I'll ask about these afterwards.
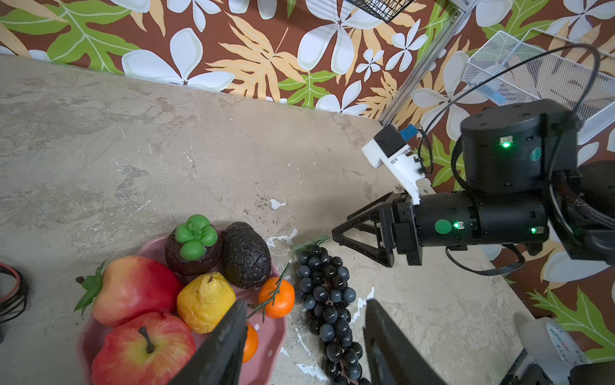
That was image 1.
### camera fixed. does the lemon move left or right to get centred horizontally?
right

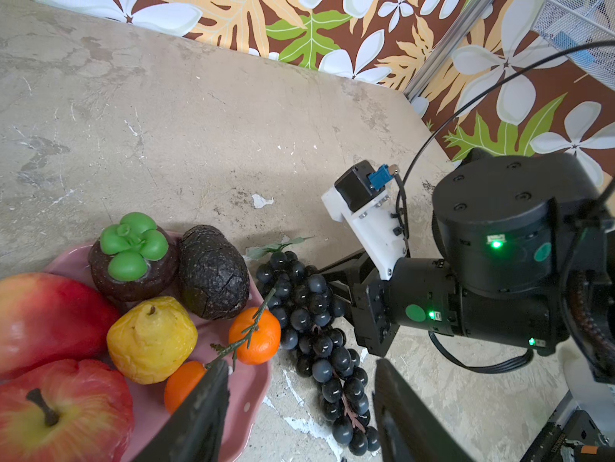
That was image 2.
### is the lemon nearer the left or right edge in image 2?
left

